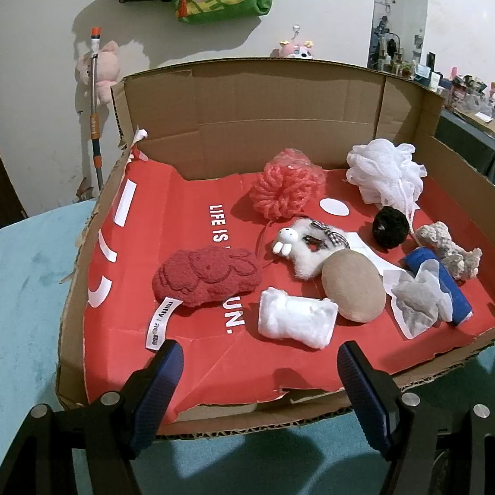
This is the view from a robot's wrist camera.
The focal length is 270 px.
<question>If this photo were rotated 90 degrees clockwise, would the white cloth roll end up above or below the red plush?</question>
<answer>below</answer>
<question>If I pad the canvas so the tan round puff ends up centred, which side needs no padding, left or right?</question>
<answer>left</answer>
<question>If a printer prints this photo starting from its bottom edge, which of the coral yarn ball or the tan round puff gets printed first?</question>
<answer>the tan round puff</answer>
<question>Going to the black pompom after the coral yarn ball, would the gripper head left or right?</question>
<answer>right</answer>
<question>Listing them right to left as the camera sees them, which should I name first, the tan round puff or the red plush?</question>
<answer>the tan round puff</answer>
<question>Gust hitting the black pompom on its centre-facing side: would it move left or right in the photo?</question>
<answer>right</answer>
